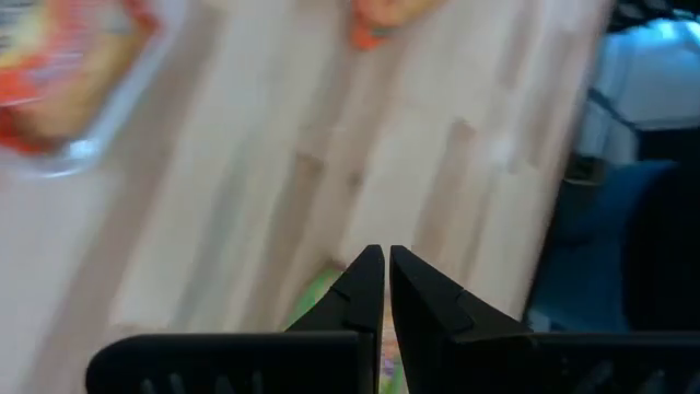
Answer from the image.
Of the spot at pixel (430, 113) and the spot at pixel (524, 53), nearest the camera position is the spot at pixel (430, 113).
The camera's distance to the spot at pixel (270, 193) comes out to 32.7 centimeters.
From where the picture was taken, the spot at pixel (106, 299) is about 27.3 centimeters away.
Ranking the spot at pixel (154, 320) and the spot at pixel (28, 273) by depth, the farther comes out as the spot at pixel (154, 320).
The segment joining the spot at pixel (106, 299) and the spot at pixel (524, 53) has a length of 54.1 centimeters.
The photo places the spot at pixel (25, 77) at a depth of 18.7 centimeters.
